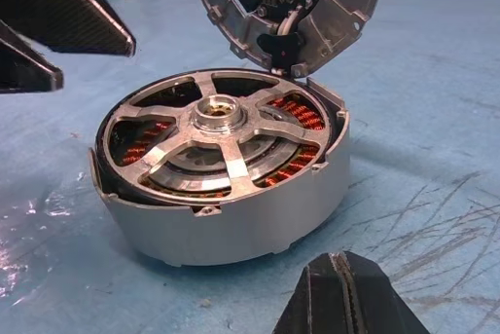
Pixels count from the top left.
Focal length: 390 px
What's the actual width across the housing at (x=217, y=216)? Tell me briefly.

It measures about 9.0 centimetres.

How far away does the housing at (x=217, y=216) sit from the point where this was shot? Tell me briefly.

It's 11.6 centimetres away.

